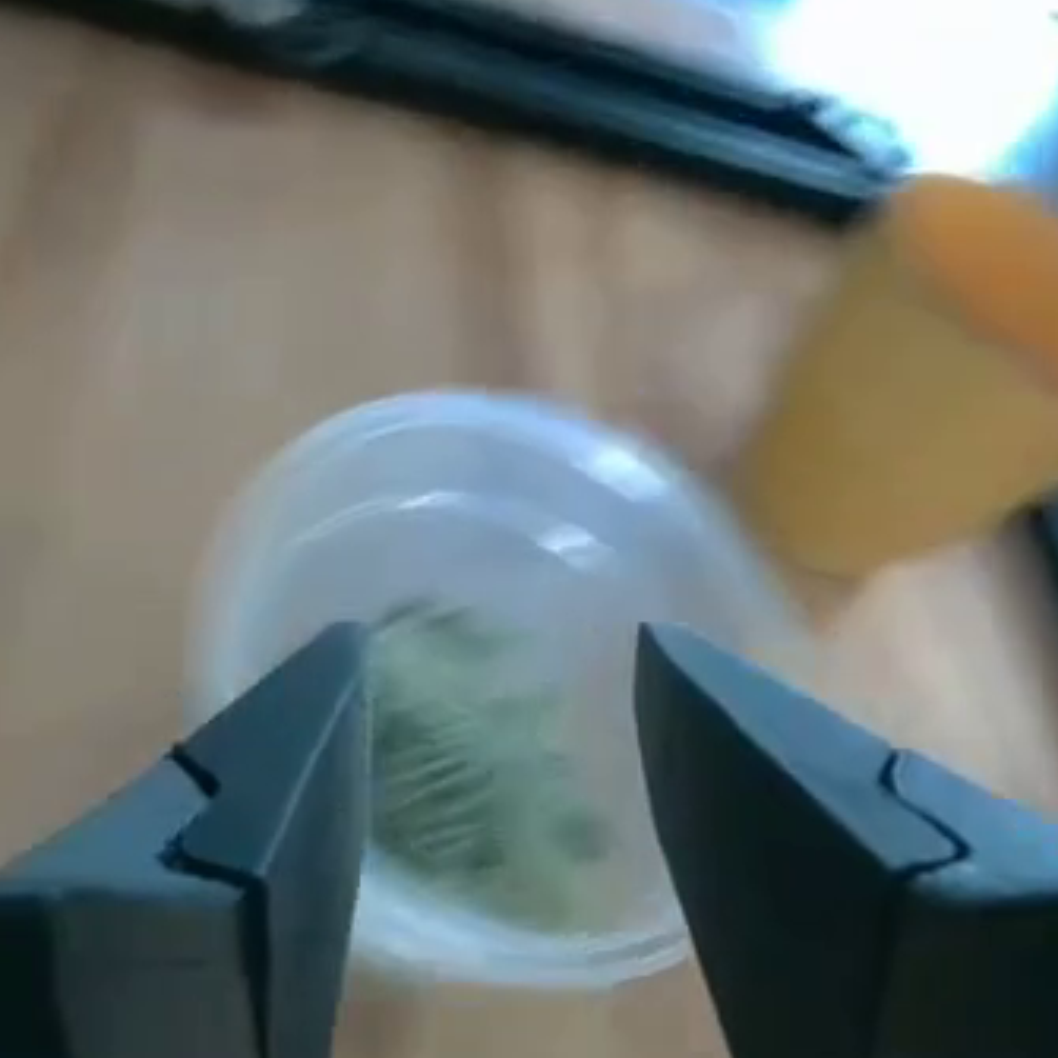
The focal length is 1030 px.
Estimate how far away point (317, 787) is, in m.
0.073
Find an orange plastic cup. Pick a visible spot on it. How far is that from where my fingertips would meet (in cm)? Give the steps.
Where the fingertips would meet: at (529, 678), depth ≈ 10.9 cm
Orange plastic cup: at (958, 374), depth ≈ 24.7 cm
Forward = object depth - fingertip depth = 24.7 - 10.9 = 13.8 cm
Right of the fingertips ≈ 11.7 cm
Down from the fingertips ≈ -4.9 cm
Total distance = sqrt(forward^2 + right^2 + down^2) = sqrt(13.8^2 + 11.7^2 + (-4.9)^2) = 18.7 cm
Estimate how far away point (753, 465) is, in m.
0.324
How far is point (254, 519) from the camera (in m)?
0.169
